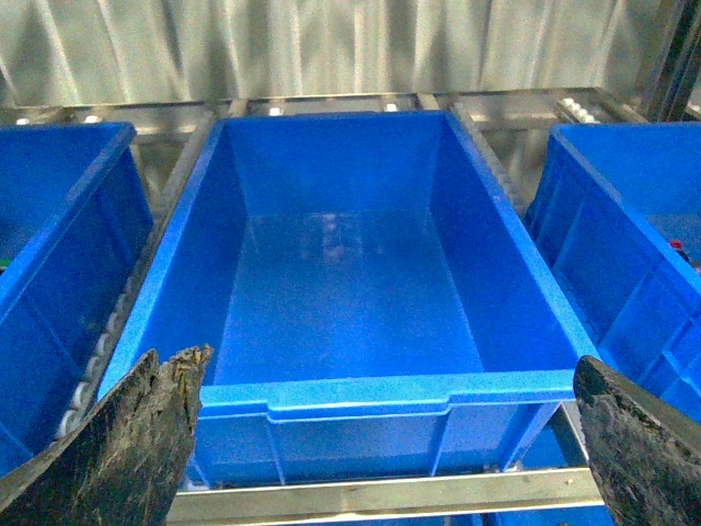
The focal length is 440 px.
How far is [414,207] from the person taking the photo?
76.6cm

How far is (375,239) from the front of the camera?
0.71m

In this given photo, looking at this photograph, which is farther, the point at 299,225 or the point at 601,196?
the point at 299,225

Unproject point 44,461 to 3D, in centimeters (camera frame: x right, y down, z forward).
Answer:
(-4.8, 3.0, 6.7)

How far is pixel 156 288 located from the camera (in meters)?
0.38

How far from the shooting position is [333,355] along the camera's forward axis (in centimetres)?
53.7

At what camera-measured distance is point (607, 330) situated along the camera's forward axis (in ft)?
1.58

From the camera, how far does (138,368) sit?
0.08 meters

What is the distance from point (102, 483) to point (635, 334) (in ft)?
1.63

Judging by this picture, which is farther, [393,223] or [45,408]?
[393,223]

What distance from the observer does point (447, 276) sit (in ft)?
2.09

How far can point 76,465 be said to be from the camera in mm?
67

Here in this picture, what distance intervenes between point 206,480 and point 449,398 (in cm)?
23.9

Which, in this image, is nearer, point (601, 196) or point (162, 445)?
point (162, 445)

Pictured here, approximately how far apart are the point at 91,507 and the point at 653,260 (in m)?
0.48

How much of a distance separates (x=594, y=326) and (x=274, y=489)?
39.5cm

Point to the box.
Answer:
[351,393]

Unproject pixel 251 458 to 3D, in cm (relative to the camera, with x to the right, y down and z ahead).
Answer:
(-8.7, 16.7, 38.1)
